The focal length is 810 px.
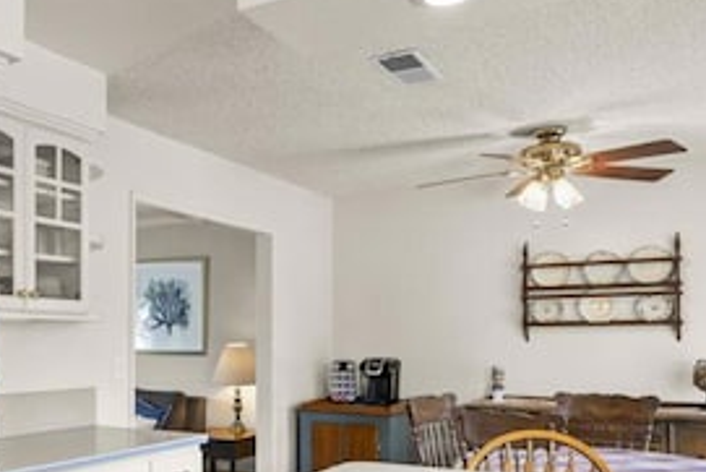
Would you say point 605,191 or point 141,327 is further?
point 141,327

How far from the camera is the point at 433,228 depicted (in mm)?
6419

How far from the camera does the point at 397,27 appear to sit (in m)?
2.51

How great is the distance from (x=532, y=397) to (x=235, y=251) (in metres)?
2.69

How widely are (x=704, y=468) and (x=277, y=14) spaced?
109 inches

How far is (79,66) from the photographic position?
3345 millimetres

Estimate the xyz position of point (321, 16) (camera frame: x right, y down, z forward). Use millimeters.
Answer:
(-106, -595, 2385)

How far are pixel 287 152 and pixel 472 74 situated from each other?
5.16 feet

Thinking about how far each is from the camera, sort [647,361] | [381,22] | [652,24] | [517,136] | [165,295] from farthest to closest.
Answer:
1. [165,295]
2. [647,361]
3. [517,136]
4. [652,24]
5. [381,22]

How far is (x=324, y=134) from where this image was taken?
4737 mm

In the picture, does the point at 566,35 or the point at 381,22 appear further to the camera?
the point at 566,35

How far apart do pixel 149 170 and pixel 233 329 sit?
284cm

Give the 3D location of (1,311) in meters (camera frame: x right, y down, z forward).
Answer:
(-1.30, 0.27, 2.83)

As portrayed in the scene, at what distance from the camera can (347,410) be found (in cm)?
576

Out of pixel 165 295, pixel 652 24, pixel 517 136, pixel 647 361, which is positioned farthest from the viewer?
pixel 165 295

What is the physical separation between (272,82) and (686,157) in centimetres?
319

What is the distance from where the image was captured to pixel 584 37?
3507mm

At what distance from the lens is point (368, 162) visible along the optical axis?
5508 mm

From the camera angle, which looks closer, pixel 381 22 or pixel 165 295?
pixel 381 22

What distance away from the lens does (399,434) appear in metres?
5.73

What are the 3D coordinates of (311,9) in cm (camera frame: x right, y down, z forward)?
(-13, -60, 233)

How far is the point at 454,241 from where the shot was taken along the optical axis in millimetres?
6349

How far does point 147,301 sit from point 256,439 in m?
2.10
